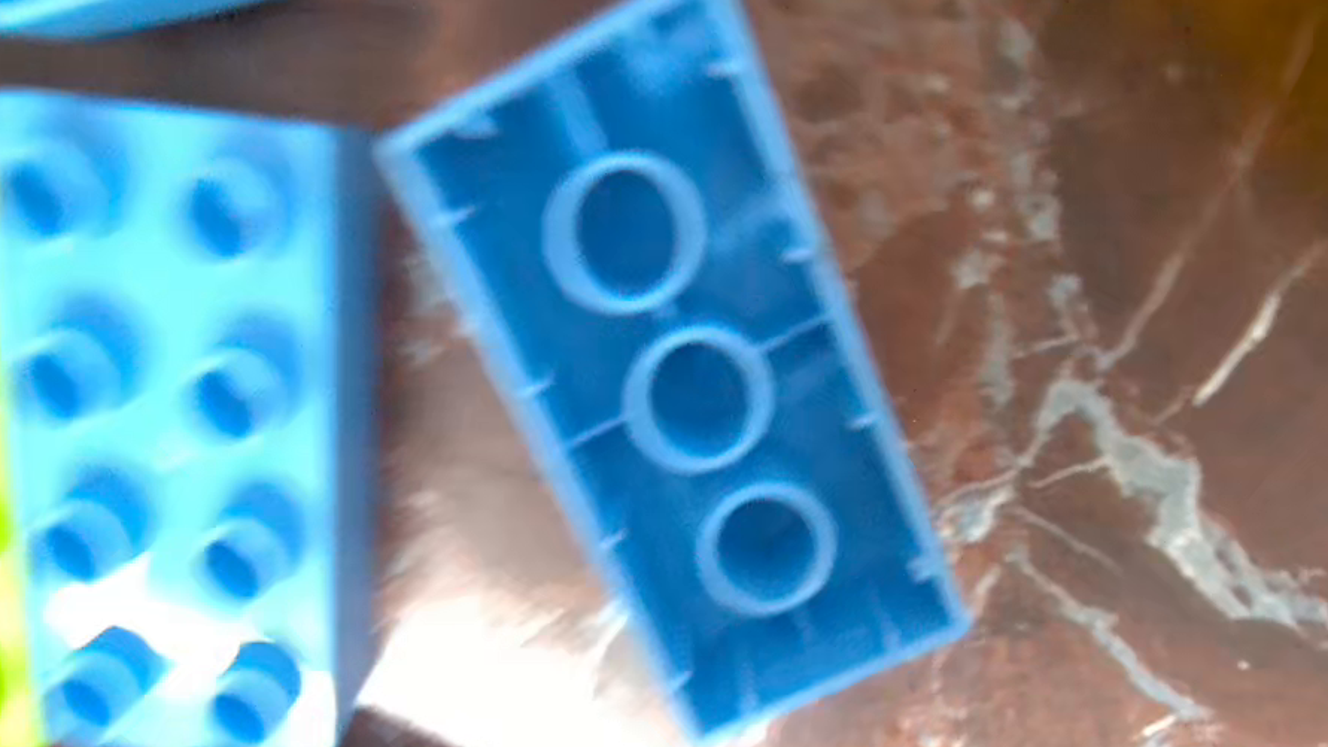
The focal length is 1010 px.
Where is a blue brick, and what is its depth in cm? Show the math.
Position in the image: (598, 190)
Edge pixels: (539, 454), (843, 289)
Span in pixels = √((843 − 539)² + (454 − 289)²) = 346 px
Real span ≈ 3.2 cm
Distance from the camera = focal length × real span / span in pixels = 1010 × 3.2 / 346 = 9.3 cm
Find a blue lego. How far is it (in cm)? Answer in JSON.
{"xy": [181, 233], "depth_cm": 9.2}
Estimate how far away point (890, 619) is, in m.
0.105
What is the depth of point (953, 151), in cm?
11.0
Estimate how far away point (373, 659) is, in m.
0.131
